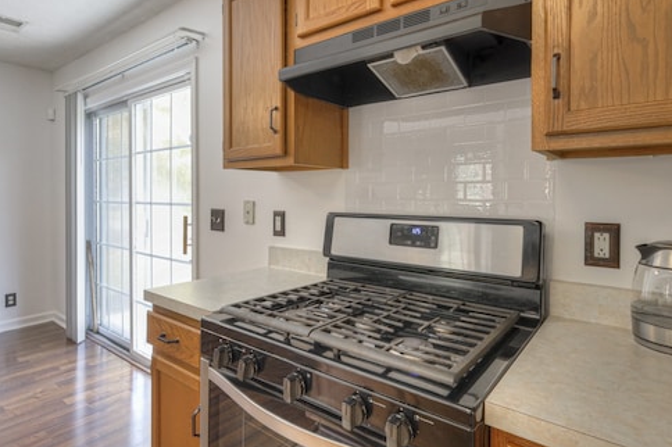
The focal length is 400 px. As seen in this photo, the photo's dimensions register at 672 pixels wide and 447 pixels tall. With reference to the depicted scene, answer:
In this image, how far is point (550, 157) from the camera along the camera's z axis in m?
1.11

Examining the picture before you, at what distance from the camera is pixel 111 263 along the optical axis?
3.43 m

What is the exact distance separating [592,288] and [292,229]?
1192 mm

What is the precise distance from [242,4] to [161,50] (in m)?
1.01

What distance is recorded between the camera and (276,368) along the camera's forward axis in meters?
1.00

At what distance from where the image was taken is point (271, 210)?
6.46 ft

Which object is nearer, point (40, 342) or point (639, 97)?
point (639, 97)

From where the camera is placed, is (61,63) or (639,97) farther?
(61,63)

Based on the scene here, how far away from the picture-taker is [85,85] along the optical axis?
3051mm

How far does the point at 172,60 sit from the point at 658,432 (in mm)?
2726

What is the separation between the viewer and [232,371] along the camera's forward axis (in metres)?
1.13

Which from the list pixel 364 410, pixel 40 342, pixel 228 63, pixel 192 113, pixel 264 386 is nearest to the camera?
pixel 364 410

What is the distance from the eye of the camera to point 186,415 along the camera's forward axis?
4.60ft

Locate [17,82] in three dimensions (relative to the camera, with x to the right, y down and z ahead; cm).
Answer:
(-298, -132, 365)

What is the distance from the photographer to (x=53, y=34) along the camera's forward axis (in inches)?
113

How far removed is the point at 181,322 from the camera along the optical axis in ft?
4.57

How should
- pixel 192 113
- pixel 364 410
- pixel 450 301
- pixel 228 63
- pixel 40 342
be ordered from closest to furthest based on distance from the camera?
pixel 364 410, pixel 450 301, pixel 228 63, pixel 192 113, pixel 40 342

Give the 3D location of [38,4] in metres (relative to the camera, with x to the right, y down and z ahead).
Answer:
(-1.85, -1.36, 2.40)

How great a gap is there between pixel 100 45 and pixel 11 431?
8.84 ft

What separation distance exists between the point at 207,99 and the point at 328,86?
103cm

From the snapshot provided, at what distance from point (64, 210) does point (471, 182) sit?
12.7ft

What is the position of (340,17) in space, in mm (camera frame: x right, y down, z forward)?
(15, -683, 1292)

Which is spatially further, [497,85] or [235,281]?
[235,281]
